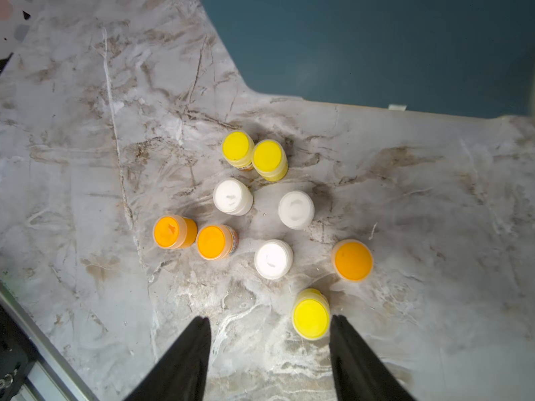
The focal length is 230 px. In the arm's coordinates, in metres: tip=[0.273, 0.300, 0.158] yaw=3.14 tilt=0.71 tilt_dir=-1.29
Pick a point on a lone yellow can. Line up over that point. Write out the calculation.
Lone yellow can: at (311, 314)
Spot straight below the gripper: (303, 283)
Gap right in the image ≈ 0.009 m
Gap up in the image ≈ -0.019 m
Image right, in the arm's axes = (cos(yaw), sin(yaw)) = (cos(3.14), sin(3.14)) = (-1.000, 0.002)
Image up, in the arm's axes = (-sin(yaw), cos(yaw)) = (-0.002, -1.000)
Move = gap right × image right + gap up × image up = 0.009 × (-1.000, 0.002) + (-0.019) × (-0.002, -1.000) = (-0.009, 0.019) m
New position = tip + move = (0.273, 0.300) + (-0.009, 0.019) = (0.264, 0.319) m
Length of the move = √((-0.009)² + 0.019²) = 0.021 m
Lined up already (within 0.02 m)? 0.021 ≥ 0.02, so no
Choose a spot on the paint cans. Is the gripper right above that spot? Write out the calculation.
Paint cans: at (273, 259)
Spot straight below the gripper: (303, 283)
Gap right in the image ≈ -0.023 m
Gap up in the image ≈ 0.024 m
Image right, in the arm's axes = (cos(yaw), sin(yaw)) = (cos(3.14), sin(3.14)) = (-1.000, 0.002)
Image up, in the arm's axes = (-sin(yaw), cos(yaw)) = (-0.002, -1.000)
Move = gap right × image right + gap up × image up = -0.023 × (-1.000, 0.002) + 0.024 × (-0.002, -1.000) = (0.023, -0.024) m
New position = tip + move = (0.273, 0.300) + (0.023, -0.024) = (0.296, 0.276) m
Length of the move = √(0.023² + (-0.024)²) = 0.033 m
Lined up (within 0.02 m)? 0.033 ≥ 0.02, so no
